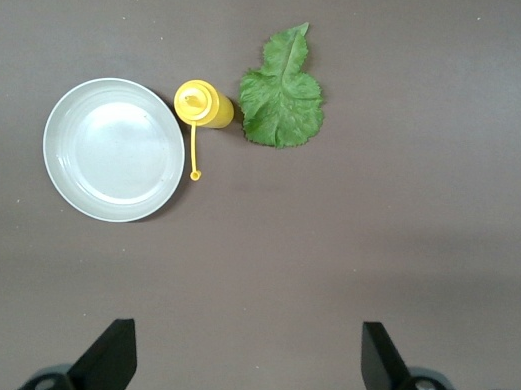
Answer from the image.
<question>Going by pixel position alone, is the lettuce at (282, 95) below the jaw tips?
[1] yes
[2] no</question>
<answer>2</answer>
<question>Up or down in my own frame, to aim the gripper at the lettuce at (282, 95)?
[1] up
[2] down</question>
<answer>1</answer>
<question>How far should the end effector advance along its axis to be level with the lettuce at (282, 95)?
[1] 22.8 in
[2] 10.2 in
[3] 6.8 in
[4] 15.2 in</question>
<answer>4</answer>
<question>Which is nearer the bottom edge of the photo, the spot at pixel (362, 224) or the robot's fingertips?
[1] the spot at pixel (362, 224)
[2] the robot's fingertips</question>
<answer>2</answer>
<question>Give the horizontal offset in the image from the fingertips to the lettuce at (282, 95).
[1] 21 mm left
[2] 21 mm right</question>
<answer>2</answer>
